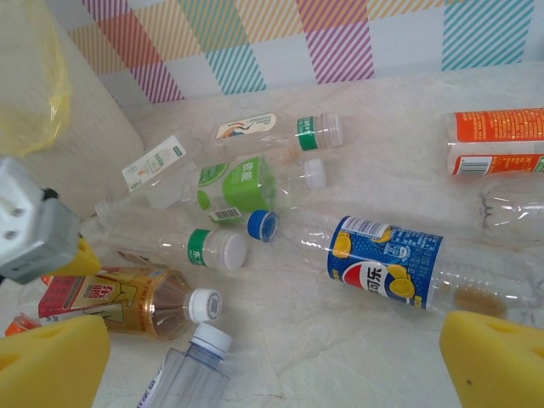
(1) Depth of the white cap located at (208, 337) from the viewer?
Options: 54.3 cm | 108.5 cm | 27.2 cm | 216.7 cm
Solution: 27.2 cm
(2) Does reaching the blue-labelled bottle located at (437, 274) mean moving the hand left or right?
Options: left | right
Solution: right
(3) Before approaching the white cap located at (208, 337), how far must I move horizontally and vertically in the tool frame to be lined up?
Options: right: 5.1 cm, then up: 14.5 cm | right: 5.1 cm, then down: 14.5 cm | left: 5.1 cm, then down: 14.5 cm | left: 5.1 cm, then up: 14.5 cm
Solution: left: 5.1 cm, then down: 14.5 cm
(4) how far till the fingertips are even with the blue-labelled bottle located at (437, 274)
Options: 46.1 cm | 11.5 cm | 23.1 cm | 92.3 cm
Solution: 11.5 cm
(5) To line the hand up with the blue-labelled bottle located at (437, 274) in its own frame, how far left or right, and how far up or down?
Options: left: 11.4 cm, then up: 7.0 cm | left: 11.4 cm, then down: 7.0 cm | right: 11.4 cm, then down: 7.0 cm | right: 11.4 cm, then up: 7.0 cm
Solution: right: 11.4 cm, then down: 7.0 cm
